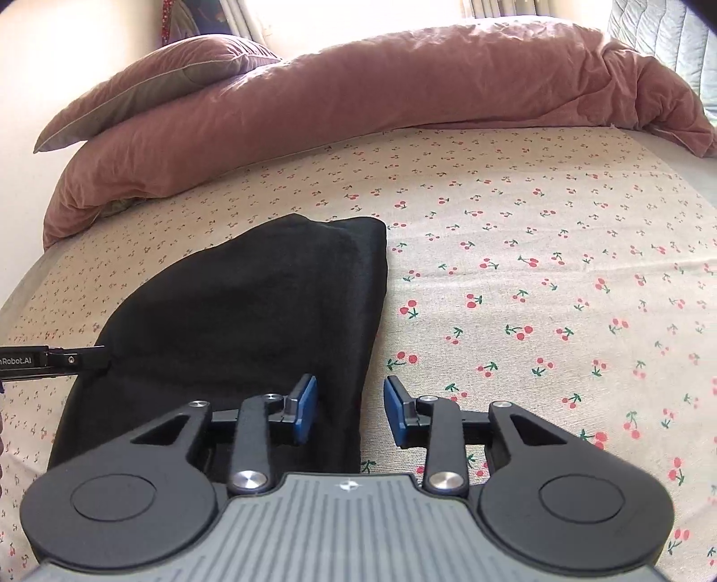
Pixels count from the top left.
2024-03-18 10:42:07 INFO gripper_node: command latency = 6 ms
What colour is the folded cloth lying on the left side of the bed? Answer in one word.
Black
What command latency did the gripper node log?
The gripper node logged a command latency of 6 ms.
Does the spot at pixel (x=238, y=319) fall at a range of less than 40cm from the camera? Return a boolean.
True
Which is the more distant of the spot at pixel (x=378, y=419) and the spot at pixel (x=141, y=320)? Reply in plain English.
The spot at pixel (x=141, y=320).
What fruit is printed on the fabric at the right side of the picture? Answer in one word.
Cherries
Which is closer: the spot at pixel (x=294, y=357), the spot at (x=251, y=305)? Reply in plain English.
The spot at pixel (x=294, y=357) is in front.
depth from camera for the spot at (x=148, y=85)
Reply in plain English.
It's 49.7cm away.
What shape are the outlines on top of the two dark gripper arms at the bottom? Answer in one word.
Oval
